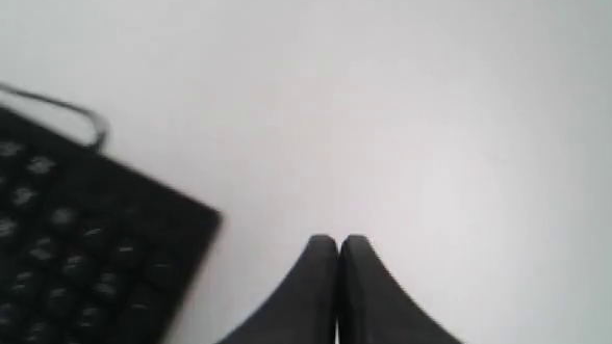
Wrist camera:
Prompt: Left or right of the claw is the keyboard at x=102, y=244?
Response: Hmm, left.

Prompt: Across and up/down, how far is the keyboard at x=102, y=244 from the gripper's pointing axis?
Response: It's 11.9cm left and 6.3cm down.

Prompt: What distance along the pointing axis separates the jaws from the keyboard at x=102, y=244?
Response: 13.5cm more.

